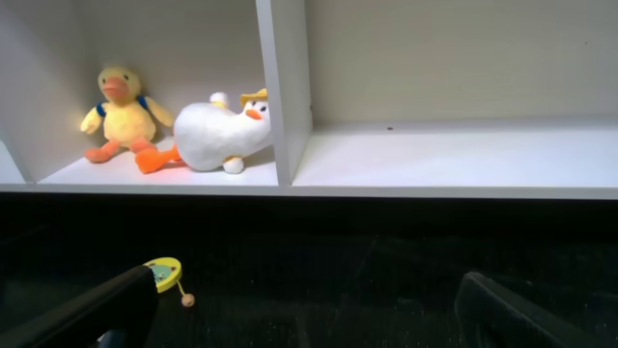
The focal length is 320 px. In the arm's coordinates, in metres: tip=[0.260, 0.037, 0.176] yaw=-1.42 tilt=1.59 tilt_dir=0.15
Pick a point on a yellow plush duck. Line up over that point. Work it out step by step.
Yellow plush duck: pixel (129, 130)
Going straight down, the gripper lands: below the picture
Offset right in the picture ≈ -0.248 m
Offset up in the picture ≈ 0.323 m
Picture right, in the arm's axes = (cos(yaw), sin(yaw)) = (cos(-1.42), sin(-1.42)) = (0.150, -0.989)
Picture up, in the arm's axes = (-sin(yaw), cos(yaw)) = (0.989, 0.150)
Move = offset right × picture right + offset up × picture up = -0.248 × (0.150, -0.989) + 0.323 × (0.989, 0.150) = (0.282, 0.294) m
Goal = tip + move = (0.260, 0.037) + (0.282, 0.294) = (0.542, 0.331) m
Distance to move = √(0.282² + 0.294²) = 0.407 m
Lined up already (within 0.02 m)? 0.407 ≥ 0.02, so no
